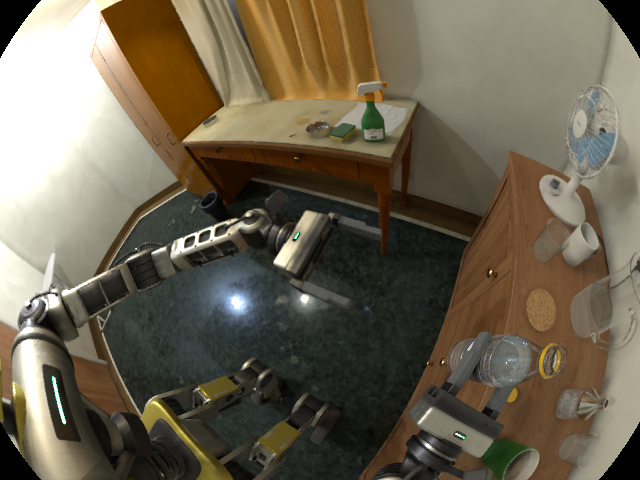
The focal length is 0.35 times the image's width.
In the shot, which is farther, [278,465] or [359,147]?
[359,147]

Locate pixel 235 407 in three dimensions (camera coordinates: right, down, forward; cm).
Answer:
(-51.3, 101.6, 100.9)

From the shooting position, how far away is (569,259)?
11.93 inches

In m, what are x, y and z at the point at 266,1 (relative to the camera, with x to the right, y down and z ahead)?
(-0.263, -1.174, 0.610)

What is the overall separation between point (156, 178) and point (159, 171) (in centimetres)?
12.5

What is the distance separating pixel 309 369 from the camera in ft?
3.526

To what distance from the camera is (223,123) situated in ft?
4.008

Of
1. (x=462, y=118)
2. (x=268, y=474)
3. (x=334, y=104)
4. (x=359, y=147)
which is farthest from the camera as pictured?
(x=334, y=104)

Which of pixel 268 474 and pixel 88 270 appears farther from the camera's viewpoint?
pixel 88 270

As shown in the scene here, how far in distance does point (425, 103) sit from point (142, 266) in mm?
1224

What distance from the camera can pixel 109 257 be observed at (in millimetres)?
2191

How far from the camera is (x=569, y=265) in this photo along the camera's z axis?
12.15 inches

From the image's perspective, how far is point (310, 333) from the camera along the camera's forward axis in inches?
46.71

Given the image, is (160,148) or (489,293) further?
(160,148)

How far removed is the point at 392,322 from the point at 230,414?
3.727ft

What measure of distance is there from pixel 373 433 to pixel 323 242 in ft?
3.624

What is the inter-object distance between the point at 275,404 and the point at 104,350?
2.217 meters

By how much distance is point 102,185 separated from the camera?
6.128 feet

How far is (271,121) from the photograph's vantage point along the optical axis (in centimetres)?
101.9

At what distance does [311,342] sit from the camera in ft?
3.795

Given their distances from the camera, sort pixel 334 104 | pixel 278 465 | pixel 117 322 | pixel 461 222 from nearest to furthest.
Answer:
pixel 278 465, pixel 334 104, pixel 461 222, pixel 117 322

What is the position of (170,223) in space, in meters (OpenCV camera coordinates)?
(-1.681, -0.186, 2.101)

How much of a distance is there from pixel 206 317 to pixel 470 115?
6.550ft
